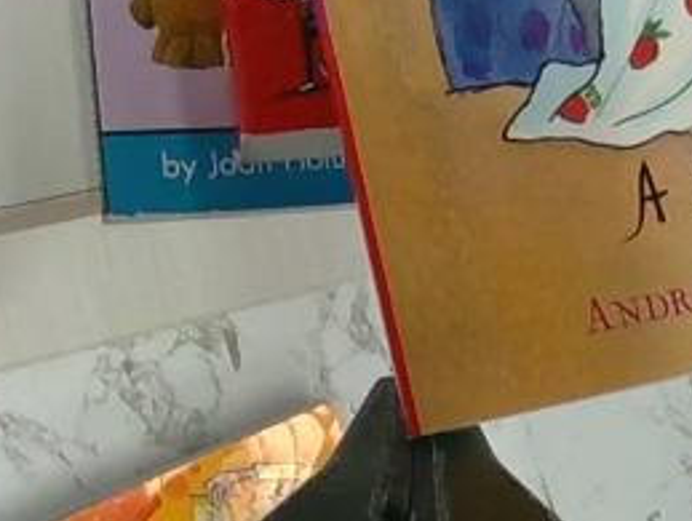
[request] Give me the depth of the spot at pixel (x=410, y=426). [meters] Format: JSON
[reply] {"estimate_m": 0.117}
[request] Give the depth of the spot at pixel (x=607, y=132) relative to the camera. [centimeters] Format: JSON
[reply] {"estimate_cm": 12.1}
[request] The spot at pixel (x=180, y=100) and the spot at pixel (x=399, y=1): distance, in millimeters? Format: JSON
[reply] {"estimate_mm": 40}
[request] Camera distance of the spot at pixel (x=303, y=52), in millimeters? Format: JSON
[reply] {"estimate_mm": 137}
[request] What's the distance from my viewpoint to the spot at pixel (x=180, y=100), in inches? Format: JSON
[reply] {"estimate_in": 5.9}
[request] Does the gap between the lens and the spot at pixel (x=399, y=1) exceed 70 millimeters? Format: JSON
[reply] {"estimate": true}
